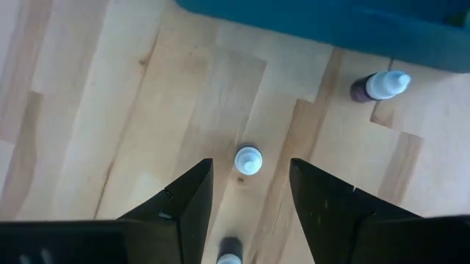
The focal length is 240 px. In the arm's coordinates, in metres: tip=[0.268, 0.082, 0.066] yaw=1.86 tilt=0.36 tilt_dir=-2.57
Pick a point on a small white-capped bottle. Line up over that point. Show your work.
Small white-capped bottle: at (248, 159)
Going straight down, the gripper lands at: (257, 161)
Gap right in the picture ≈ -0.005 m
Gap up in the picture ≈ 0.000 m
Picture right, in the arm's axes = (cos(yaw), sin(yaw)) = (cos(1.86), sin(1.86)) = (-0.285, 0.958)
Picture up, in the arm's axes = (-sin(yaw), cos(yaw)) = (-0.958, -0.285)
Move = gap right × picture right + gap up × picture up = -0.005 × (-0.285, 0.958) + 0.000 × (-0.958, -0.285) = (0.001, -0.005) m
Target = tip + move = (0.268, 0.082) + (0.001, -0.005) = (0.269, 0.077) m
Distance to move = √(0.001² + (-0.005)²) = 0.005 m
Lined up before the move (within 0.02 m)? 0.005 < 0.02, so yes
